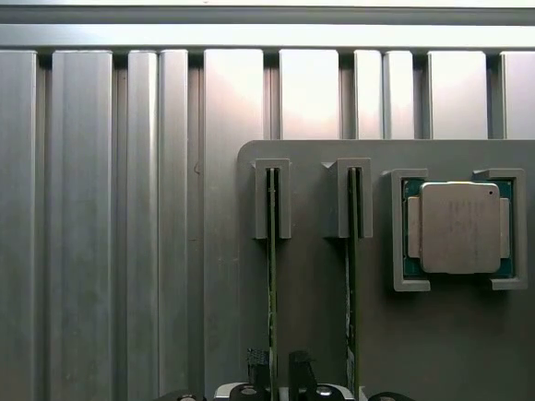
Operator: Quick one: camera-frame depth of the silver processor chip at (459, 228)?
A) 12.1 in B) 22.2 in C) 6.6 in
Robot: C
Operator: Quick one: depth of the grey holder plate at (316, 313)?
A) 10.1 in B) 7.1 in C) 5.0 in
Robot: B
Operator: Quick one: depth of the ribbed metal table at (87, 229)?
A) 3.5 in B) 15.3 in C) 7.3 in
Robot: C
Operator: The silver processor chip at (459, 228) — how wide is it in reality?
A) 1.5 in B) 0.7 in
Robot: A
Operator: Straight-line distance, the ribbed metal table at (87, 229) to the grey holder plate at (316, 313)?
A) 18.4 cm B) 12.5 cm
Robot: B
